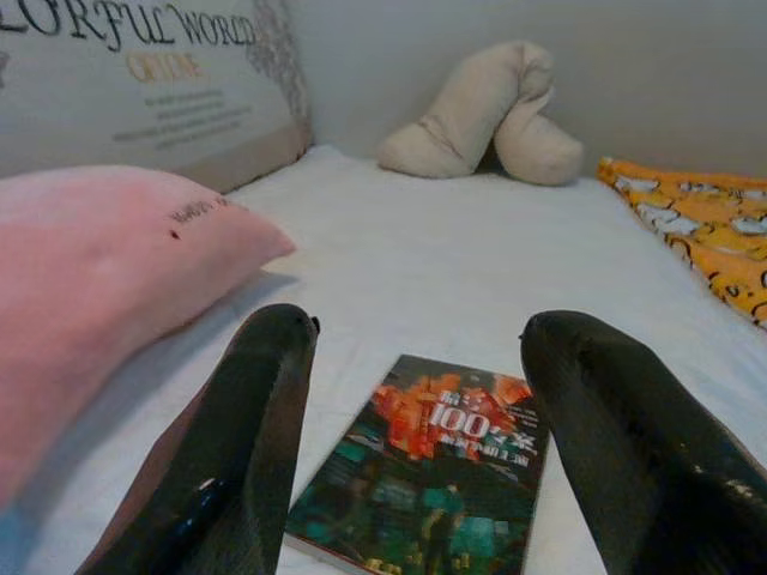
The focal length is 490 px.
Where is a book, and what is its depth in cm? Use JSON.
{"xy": [432, 474], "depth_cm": 33.1}
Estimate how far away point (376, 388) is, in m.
0.410
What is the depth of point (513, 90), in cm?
107.6
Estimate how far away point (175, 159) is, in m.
0.759
